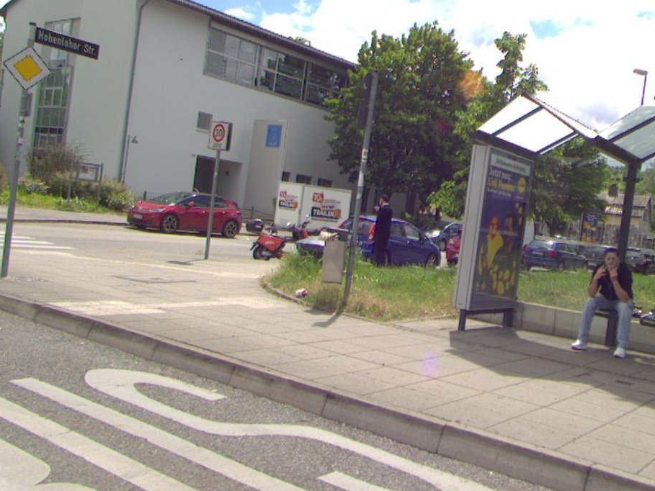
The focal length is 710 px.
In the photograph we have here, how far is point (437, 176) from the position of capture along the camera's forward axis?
49238 mm

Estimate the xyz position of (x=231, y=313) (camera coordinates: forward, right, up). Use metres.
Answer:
(8.58, -1.10, -0.77)

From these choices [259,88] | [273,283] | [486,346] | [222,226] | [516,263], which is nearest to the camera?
[486,346]

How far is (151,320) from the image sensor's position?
763cm

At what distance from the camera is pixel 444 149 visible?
4315 cm

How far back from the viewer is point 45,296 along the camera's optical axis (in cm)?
879

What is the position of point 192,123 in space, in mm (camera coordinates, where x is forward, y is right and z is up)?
(40620, -7315, 6496)

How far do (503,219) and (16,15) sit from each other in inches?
1830

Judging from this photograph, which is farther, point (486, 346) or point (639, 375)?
point (486, 346)

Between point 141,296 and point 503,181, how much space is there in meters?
4.85

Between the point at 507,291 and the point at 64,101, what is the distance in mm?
38303

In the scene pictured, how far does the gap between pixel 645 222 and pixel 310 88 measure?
47.2 metres

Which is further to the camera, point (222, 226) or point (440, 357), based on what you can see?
point (222, 226)

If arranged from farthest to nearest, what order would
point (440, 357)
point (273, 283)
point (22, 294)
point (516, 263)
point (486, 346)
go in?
1. point (273, 283)
2. point (516, 263)
3. point (22, 294)
4. point (486, 346)
5. point (440, 357)

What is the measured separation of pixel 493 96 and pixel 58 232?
42.3 feet

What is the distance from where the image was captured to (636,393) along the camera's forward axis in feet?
20.3

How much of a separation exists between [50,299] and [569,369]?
5.80 meters

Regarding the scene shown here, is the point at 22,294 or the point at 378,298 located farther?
the point at 378,298

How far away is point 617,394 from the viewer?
6.09 meters

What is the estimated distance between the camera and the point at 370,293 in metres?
10.2

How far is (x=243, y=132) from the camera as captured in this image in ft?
141

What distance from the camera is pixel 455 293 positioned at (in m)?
10.6

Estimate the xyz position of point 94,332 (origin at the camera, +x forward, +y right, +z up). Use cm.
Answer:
(717, -219, -80)
